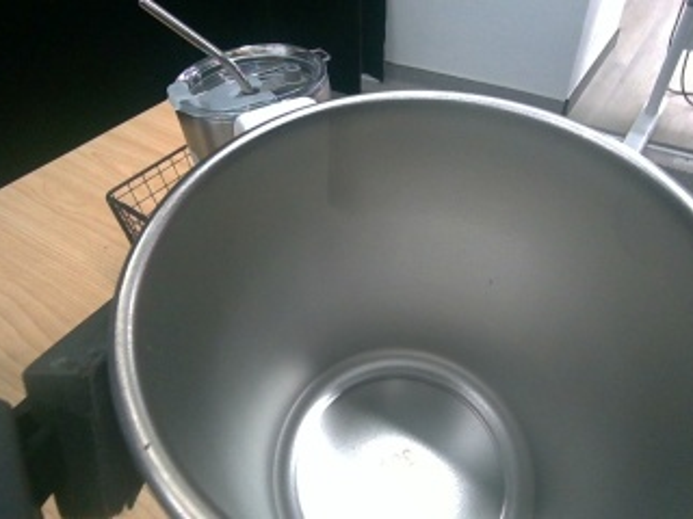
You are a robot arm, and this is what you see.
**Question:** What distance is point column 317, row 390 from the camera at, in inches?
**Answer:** 5 inches

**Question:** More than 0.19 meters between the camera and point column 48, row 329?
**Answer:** yep

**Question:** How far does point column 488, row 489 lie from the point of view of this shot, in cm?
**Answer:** 10 centimeters

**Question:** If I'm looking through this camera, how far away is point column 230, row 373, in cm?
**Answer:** 9 centimeters

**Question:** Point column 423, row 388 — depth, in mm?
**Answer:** 121 millimeters

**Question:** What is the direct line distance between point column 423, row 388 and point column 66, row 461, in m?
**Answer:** 0.08 meters

